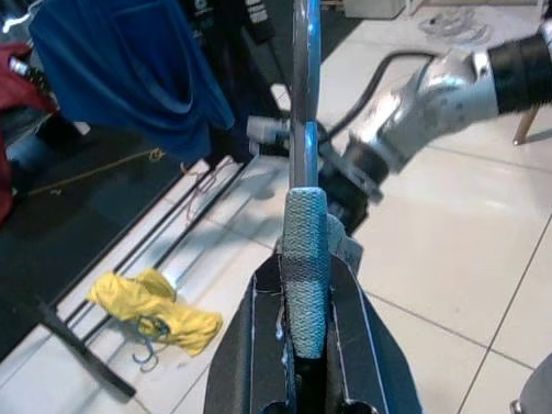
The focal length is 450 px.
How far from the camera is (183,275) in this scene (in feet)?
3.823

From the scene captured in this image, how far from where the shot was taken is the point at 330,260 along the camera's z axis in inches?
3.70

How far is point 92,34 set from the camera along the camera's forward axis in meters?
0.884

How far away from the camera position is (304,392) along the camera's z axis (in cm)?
7.7

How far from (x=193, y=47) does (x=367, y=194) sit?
0.705 meters

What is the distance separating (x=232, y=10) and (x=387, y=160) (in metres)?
0.726

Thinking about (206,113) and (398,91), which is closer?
(398,91)

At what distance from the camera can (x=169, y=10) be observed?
898mm

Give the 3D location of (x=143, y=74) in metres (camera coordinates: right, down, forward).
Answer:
(-0.293, -0.294, 0.960)

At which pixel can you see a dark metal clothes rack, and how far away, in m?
(69, 334), 1.005 m

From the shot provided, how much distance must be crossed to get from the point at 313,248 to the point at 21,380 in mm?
1265

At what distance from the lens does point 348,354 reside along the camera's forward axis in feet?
0.236

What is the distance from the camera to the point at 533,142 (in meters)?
1.151

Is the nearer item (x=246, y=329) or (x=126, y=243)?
(x=246, y=329)

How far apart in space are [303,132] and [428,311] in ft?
3.109

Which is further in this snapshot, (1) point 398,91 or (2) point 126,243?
(2) point 126,243

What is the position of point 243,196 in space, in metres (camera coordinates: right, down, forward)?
(-0.097, -0.033, 1.304)

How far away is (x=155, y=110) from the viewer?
1.043 m
